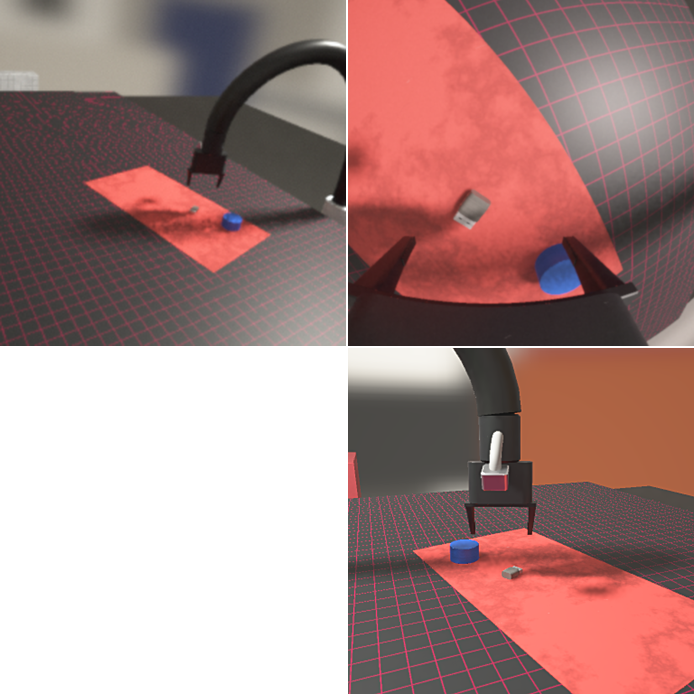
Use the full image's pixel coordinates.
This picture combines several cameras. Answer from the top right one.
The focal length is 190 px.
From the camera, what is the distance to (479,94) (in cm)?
13.8

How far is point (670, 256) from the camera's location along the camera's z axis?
233mm

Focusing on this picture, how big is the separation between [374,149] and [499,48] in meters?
0.14

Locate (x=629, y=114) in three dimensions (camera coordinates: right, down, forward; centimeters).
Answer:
(10.5, -5.5, 16.1)

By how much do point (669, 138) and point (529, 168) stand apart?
168 mm

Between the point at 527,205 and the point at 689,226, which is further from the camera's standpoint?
the point at 689,226

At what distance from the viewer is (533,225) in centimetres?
17.4

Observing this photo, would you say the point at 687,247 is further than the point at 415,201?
Yes

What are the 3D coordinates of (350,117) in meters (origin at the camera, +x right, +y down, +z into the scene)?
(-0.152, -0.053, 0.121)

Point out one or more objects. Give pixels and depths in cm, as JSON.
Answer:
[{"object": "cylinder", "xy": [555, 271], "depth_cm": 16.0}, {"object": "plug", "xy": [472, 208], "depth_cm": 14.9}]

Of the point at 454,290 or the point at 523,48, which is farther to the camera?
the point at 454,290

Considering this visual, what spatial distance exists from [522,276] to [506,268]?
22 mm

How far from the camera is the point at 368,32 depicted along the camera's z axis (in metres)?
0.10

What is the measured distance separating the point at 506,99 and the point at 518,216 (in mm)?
99

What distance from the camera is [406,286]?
0.18m

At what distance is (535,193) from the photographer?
0.543 feet

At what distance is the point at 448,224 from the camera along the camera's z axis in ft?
0.53

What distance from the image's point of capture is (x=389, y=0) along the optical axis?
0.10 meters
